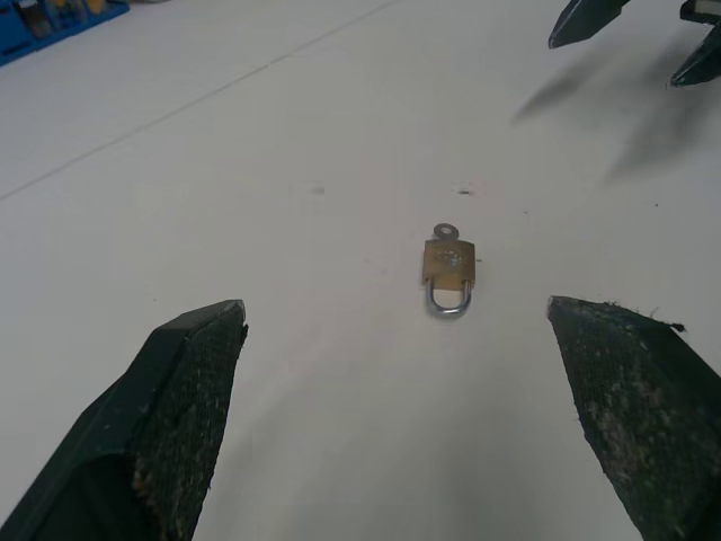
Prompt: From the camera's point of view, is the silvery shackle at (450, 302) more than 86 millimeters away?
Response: Yes

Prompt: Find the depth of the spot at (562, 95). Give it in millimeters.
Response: 289 millimeters

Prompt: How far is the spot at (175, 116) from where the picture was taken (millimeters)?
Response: 341 millimeters

